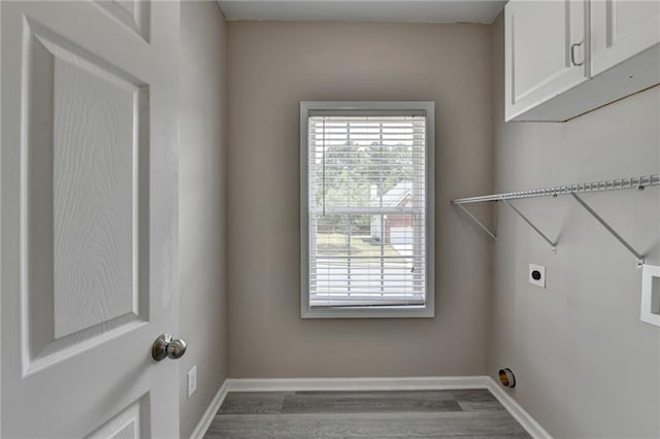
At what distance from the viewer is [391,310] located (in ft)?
7.75

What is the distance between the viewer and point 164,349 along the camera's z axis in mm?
904

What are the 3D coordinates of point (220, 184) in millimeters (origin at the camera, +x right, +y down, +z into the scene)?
(-676, -213, 2256)

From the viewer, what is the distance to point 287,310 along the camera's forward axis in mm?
2416

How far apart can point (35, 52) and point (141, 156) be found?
11.4 inches

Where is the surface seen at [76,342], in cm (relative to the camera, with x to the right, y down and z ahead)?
(-47, 23, 68)

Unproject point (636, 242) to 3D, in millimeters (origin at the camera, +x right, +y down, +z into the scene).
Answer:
(1089, 82, 1301)

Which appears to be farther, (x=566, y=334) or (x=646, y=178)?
(x=566, y=334)

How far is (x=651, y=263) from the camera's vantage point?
1.24 meters

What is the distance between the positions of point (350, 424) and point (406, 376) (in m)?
0.56

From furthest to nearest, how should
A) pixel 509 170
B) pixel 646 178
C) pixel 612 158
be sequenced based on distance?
pixel 509 170
pixel 612 158
pixel 646 178

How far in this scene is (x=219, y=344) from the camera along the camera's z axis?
2238 millimetres

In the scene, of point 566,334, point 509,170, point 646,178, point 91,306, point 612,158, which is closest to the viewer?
point 91,306

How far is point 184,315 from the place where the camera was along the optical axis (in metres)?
1.71

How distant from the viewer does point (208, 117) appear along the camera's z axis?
2.05m

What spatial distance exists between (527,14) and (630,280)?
111cm

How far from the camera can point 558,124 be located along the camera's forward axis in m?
1.73

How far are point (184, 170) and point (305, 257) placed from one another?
0.97m

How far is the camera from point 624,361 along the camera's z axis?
4.45 feet

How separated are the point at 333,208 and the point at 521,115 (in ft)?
3.89

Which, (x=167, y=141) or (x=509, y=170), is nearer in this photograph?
(x=167, y=141)

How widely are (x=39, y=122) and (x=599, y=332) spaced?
1905 millimetres
